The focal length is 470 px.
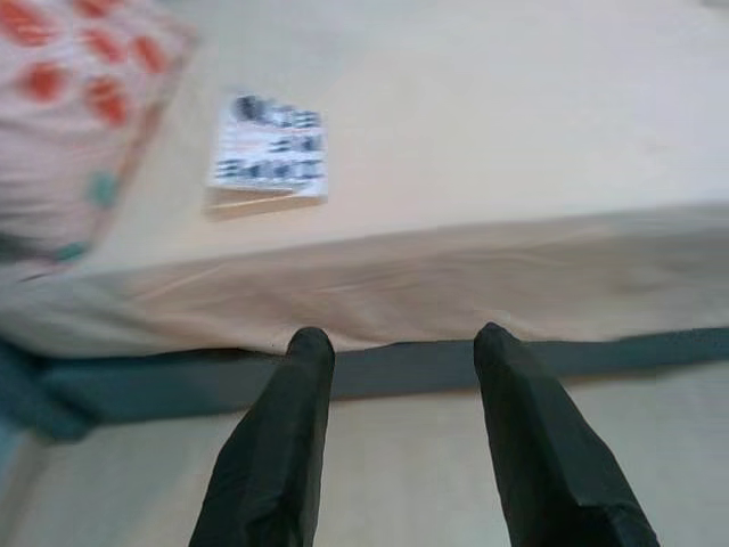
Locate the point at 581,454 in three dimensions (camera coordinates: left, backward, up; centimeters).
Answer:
(-3.1, -6.6, -2.6)

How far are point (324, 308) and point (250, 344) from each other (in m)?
0.120

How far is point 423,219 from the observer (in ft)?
1.722

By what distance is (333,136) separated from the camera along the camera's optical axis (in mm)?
635

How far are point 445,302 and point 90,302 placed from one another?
0.440 metres

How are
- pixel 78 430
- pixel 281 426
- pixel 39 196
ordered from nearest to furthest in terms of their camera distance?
1. pixel 281 426
2. pixel 39 196
3. pixel 78 430

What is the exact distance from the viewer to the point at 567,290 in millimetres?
568

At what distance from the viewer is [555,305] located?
58.7 centimetres

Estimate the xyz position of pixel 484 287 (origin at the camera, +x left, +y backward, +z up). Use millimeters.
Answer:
(-143, -560, -16)

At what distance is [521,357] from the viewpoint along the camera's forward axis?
0.087 meters

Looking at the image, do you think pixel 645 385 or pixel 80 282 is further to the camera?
pixel 645 385

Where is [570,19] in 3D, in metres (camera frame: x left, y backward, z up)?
(-0.372, -0.836, 0.467)

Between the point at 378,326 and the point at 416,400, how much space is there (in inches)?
12.39

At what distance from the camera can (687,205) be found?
0.509m

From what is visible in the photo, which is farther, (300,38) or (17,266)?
(300,38)

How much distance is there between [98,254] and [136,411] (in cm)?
40.1

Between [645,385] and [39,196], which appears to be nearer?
[39,196]

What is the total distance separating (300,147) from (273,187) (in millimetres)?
87

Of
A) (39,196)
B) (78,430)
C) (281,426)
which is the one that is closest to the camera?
(281,426)

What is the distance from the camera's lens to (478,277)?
21.60 inches

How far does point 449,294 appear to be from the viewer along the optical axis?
56.5cm

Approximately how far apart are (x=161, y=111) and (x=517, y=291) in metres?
0.575

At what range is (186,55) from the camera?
78.6 centimetres
